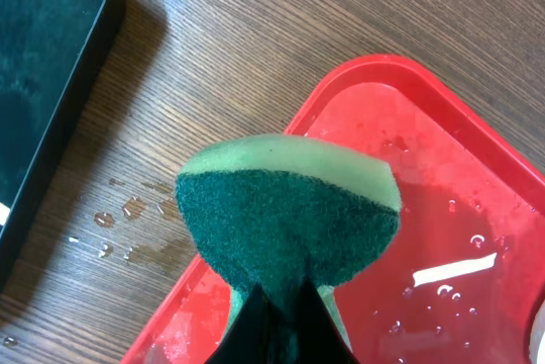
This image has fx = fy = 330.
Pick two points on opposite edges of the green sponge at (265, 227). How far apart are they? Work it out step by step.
Physical size ≈ 5.9 cm
Opposite edges: (187, 227), (396, 229)
Size in the image = √((396 − 187)² + (229 − 227)²) = 209 px
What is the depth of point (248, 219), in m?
0.09
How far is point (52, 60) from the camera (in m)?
0.18
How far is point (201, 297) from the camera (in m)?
0.22
